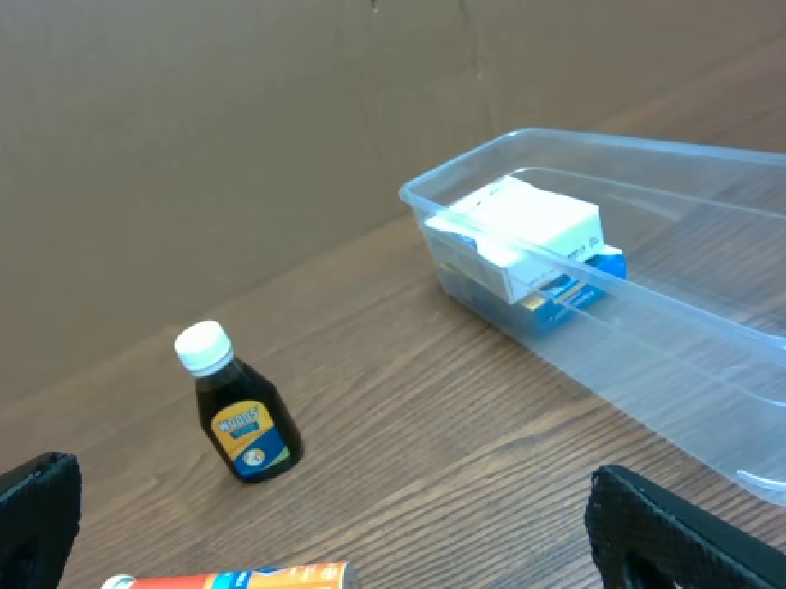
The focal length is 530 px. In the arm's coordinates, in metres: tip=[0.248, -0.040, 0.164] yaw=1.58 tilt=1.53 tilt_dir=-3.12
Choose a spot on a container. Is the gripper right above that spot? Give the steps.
Container: at (711, 344)
Spot straight below the gripper: below the picture
Offset right in the picture ≈ 0.126 m
Offset up in the picture ≈ 0.105 m
Picture right, in the arm's axes = (cos(yaw), sin(yaw)) = (cos(1.58), sin(1.58)) = (-0.009, 1.000)
Picture up, in the arm's axes = (-sin(yaw), cos(yaw)) = (-1.000, -0.009)
Move = offset right × picture right + offset up × picture up = 0.126 × (-0.009, 1.000) + 0.105 × (-1.000, -0.009) = (-0.106, 0.125) m
Goal = tip + move = (0.248, -0.040) + (-0.106, 0.125) = (0.142, 0.085) m
Length of the move = √((-0.106)² + 0.125²) = 0.164 m
Lined up (within 0.02 m)? 0.164 ≥ 0.02, so no
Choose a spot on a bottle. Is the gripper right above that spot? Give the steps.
Bottle: at (249, 426)
Spot straight below the gripper: below the picture
Offset right in the picture ≈ -0.099 m
Offset up in the picture ≈ 0.181 m
Picture right, in the arm's axes = (cos(yaw), sin(yaw)) = (cos(1.58), sin(1.58)) = (-0.009, 1.000)
Picture up, in the arm's axes = (-sin(yaw), cos(yaw)) = (-1.000, -0.009)
Move = offset right × picture right + offset up × picture up = -0.099 × (-0.009, 1.000) + 0.181 × (-1.000, -0.009) = (-0.180, -0.101) m
Goal = tip + move = (0.248, -0.040) + (-0.180, -0.101) = (0.068, -0.141) m
Length of the move = √((-0.180)² + (-0.101)²) = 0.206 m
Lined up (within 0.02 m)? 0.206 ≥ 0.02, so no
